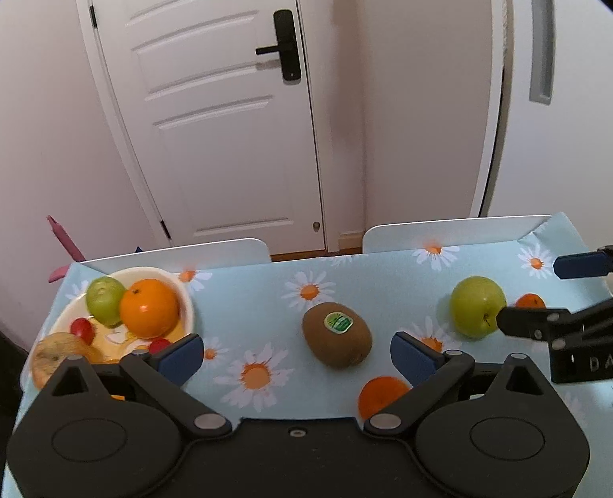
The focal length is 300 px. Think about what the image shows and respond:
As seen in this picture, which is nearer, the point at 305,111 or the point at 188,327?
the point at 188,327

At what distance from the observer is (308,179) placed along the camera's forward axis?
4.062 ft

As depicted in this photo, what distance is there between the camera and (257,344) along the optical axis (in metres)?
0.262

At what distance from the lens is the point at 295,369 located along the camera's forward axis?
23.8 centimetres

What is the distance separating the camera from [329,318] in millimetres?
231

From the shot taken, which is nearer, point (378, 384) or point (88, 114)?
point (378, 384)

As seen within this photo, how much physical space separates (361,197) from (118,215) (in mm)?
1064

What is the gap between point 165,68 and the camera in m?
0.882

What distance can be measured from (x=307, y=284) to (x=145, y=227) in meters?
1.253

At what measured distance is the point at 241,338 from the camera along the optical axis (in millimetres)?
269

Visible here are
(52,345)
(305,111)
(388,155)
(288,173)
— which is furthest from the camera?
(288,173)

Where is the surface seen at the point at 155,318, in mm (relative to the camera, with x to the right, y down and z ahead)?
(-141, 64, 246)

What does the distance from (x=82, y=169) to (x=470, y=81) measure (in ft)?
3.809

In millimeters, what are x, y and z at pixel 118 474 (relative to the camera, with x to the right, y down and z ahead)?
(-35, 41, 34)

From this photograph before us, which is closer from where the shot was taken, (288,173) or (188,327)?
(188,327)

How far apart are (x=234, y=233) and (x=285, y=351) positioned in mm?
1220

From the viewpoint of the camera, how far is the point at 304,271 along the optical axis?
323 mm

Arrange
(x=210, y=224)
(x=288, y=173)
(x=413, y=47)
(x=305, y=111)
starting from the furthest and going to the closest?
(x=210, y=224) → (x=288, y=173) → (x=305, y=111) → (x=413, y=47)

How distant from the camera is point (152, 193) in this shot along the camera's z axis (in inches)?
48.24

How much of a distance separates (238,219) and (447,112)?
1.100 m

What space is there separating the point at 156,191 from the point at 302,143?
69.2 centimetres

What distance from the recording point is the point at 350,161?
119.2 centimetres

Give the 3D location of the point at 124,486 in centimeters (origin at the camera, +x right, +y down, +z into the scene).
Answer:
(-3.2, 4.1, 3.2)
